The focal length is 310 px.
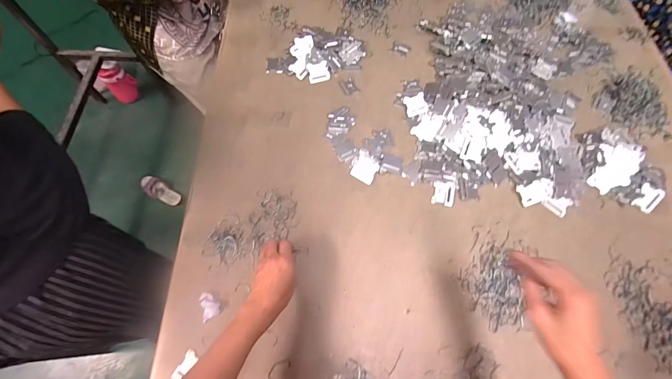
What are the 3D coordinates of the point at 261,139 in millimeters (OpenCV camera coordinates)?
(-164, -111, 693)

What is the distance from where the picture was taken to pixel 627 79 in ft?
2.573

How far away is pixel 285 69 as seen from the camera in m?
0.785

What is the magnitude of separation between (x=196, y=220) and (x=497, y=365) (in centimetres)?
60.5

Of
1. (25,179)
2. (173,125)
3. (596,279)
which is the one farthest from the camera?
(173,125)

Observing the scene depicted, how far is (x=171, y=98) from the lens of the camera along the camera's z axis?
172.2cm

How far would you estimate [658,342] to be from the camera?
1.845 ft

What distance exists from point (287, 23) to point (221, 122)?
381 mm

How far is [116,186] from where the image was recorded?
1.498 meters

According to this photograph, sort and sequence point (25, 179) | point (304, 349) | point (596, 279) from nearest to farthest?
point (25, 179), point (304, 349), point (596, 279)

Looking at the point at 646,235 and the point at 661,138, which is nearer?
the point at 646,235

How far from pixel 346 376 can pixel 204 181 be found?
0.445 meters

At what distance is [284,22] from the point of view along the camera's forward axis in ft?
2.845

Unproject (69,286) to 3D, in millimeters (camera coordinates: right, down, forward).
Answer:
(-393, 142, 461)

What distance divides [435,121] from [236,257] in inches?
20.53

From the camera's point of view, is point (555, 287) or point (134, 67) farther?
point (134, 67)

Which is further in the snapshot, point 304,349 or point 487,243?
point 487,243

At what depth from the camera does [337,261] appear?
0.596 m

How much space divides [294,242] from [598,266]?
604mm

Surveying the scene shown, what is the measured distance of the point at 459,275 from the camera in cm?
59.7

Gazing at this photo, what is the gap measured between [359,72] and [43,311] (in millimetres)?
761

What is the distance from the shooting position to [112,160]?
164.0 cm

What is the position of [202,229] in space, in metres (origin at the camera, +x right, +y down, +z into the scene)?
(-0.257, 0.077, 0.602)
